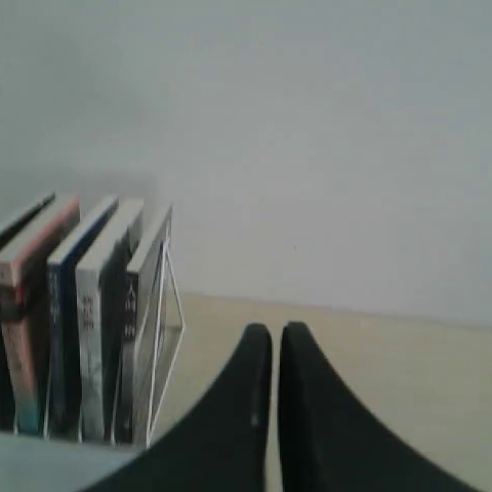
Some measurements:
To reach the blue book at pixel (64, 308), the hand has to go left.
To be level with the blue book at pixel (64, 308), the gripper must still advance 278 mm.
